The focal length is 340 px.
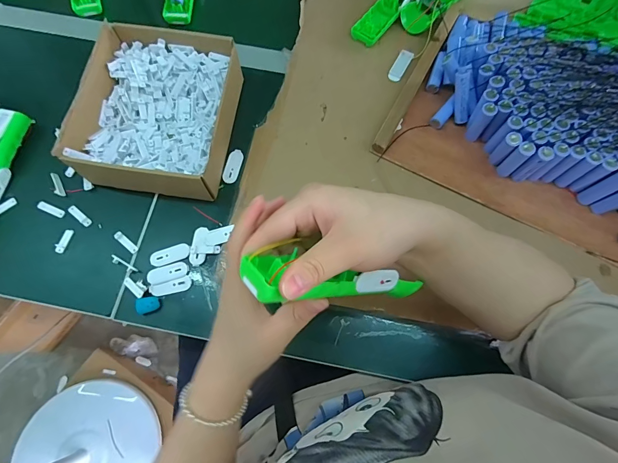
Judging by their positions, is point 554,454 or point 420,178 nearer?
point 554,454

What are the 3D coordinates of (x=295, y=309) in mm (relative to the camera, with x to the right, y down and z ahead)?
(-10, 58, 250)

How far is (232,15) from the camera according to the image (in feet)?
2.273

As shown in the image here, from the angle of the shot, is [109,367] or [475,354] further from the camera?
[109,367]

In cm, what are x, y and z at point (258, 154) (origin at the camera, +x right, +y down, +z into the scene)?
(-7.0, -10.7, 47.5)

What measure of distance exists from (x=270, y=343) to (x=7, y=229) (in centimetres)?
40.9

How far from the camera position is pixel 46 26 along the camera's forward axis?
1.866 feet

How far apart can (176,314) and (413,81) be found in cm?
45.5

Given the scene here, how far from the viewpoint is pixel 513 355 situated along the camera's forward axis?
1.065ft

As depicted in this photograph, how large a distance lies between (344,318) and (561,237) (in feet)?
0.963

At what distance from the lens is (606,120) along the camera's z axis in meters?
0.404

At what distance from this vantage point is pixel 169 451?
0.984 ft

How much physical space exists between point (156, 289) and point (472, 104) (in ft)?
1.584

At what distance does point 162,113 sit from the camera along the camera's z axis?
0.480 m

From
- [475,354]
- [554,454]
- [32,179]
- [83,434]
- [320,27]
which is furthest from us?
[83,434]

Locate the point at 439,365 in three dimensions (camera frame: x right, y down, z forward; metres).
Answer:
(0.155, 0.159, 0.406)

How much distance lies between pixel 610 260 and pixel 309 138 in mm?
412

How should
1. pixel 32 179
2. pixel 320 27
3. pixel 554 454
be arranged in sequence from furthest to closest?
pixel 320 27
pixel 32 179
pixel 554 454

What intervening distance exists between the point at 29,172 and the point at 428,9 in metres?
0.628

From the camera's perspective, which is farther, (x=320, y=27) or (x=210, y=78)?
(x=320, y=27)

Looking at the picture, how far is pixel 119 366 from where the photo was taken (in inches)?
39.08

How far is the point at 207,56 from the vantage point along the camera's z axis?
470 mm

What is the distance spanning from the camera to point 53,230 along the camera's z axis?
434mm
